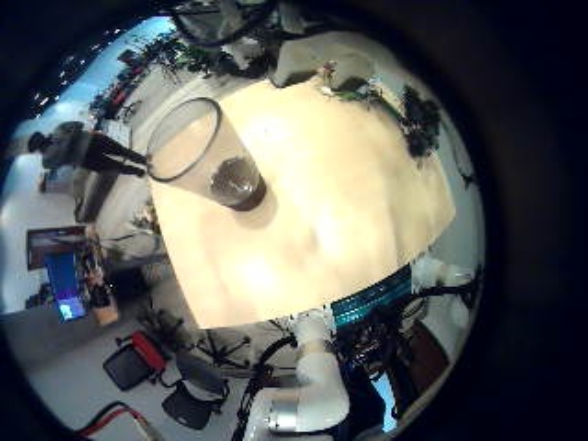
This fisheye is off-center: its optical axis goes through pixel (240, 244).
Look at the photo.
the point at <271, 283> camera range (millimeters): 363
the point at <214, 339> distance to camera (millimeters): 1392
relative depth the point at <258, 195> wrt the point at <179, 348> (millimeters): -1225
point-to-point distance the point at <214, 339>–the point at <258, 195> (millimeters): 1666
